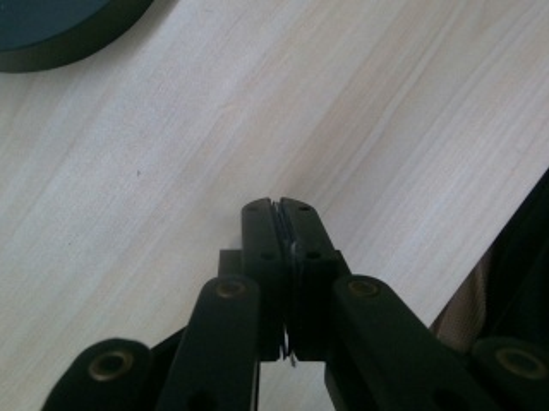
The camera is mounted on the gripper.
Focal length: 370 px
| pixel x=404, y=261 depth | 19 cm |
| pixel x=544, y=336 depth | 25 cm |
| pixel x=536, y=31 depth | 19 cm |
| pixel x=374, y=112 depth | 18 cm |
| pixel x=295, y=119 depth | 17 cm |
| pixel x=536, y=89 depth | 19 cm |
